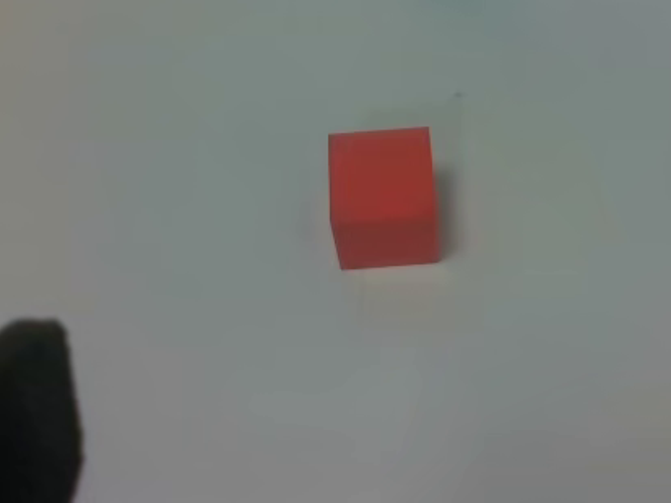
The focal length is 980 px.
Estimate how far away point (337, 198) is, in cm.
36.7
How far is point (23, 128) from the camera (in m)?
0.45
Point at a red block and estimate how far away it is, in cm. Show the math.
Location: (382, 171)
Edges: (378, 132), (387, 265)
Span in the image = √((387 − 378)² + (265 − 132)²) = 133 px
Real span ≈ 5.3 cm
Depth = focal length × real span / span in the image = 980 × 5.3 / 133 = 39.1 cm
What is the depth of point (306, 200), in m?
0.41
